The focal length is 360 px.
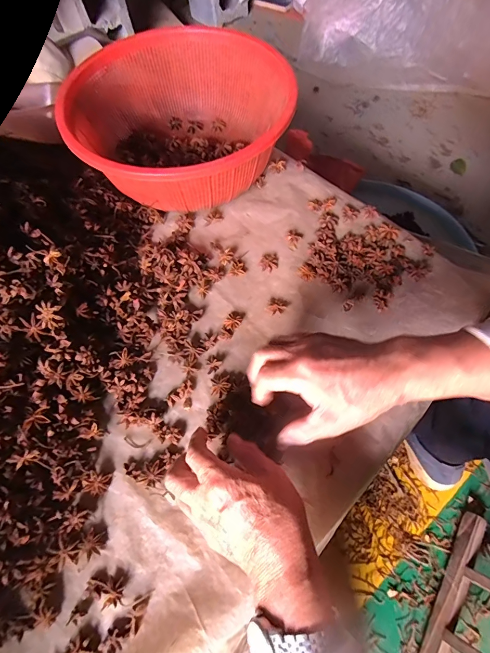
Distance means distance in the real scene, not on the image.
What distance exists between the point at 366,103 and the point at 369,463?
4.551 ft

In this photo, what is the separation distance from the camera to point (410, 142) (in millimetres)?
1224

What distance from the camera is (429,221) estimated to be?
2.787 feet

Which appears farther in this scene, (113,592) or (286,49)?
(286,49)

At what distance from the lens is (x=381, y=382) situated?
0.305 meters

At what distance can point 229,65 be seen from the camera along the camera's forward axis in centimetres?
61.7

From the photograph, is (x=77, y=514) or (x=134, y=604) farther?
(x=77, y=514)

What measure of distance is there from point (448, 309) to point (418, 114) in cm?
117.5

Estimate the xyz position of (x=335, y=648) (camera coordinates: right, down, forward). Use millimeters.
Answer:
(62, 220, 246)

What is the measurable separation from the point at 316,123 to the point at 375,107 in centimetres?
23.9

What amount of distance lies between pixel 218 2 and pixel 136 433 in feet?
6.366

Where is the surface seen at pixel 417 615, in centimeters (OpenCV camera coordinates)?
(32.2, 54.0, 67.0)

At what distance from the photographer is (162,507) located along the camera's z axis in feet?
1.271

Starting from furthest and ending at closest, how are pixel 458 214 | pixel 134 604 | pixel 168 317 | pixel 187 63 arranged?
pixel 458 214 > pixel 187 63 > pixel 168 317 > pixel 134 604

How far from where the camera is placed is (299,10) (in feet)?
5.026

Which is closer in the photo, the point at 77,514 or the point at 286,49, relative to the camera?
the point at 77,514

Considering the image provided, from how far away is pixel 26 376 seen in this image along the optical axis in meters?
0.426

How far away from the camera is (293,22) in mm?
1577

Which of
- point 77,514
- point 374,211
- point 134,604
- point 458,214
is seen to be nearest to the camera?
point 134,604

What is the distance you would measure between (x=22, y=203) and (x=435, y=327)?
55.2 cm

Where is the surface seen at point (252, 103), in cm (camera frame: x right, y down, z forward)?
(1.3, -38.8, 62.4)

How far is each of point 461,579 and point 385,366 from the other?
62.1cm

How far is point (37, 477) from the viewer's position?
388mm
